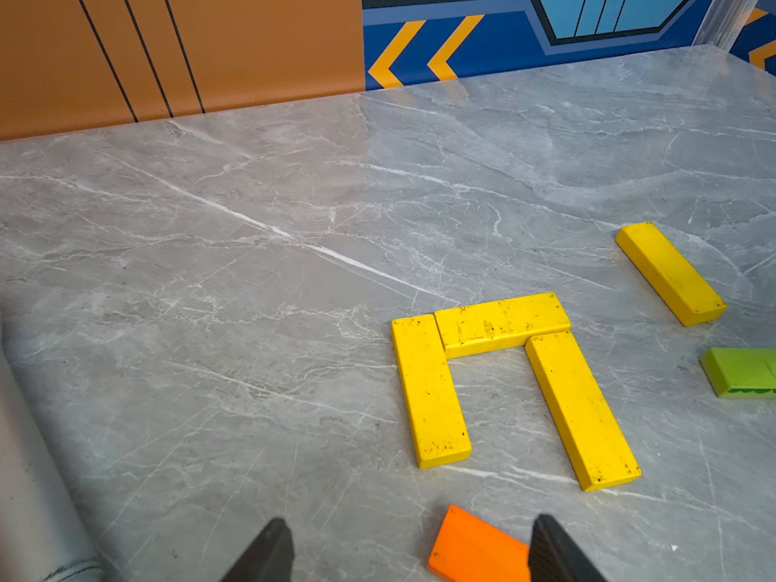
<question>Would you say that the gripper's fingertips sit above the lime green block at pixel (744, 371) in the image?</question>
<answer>no</answer>
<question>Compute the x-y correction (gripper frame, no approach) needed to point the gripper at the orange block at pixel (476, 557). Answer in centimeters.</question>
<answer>3 cm to the right, then 10 cm down</answer>
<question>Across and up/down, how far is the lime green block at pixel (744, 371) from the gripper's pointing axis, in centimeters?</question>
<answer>22 cm to the right, then 7 cm down</answer>
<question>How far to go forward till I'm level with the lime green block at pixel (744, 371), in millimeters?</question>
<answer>154 mm</answer>
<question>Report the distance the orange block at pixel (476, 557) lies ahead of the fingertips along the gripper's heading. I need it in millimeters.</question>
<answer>58 mm</answer>
